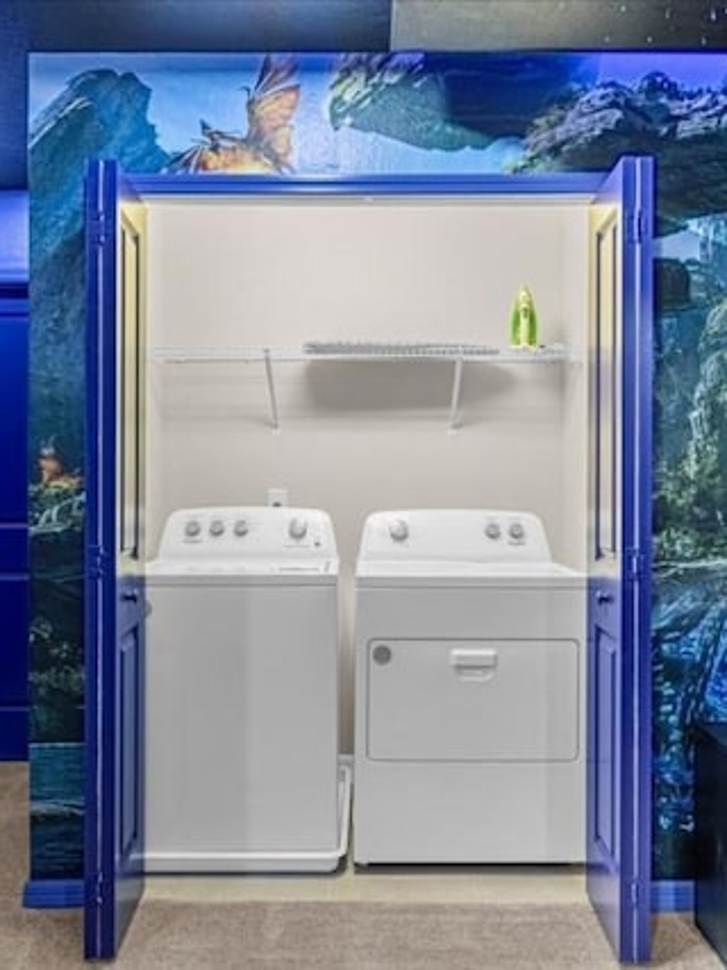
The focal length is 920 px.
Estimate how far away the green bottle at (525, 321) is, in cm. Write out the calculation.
Opposite edges: (523, 287), (523, 348)
Physical size ≈ 21.3 cm
Size in pixels = 348 - 287 = 61 px
Distance from the camera = focal length × physical size / size in pixels = 920 × 21.3 / 61 = 321.2 cm
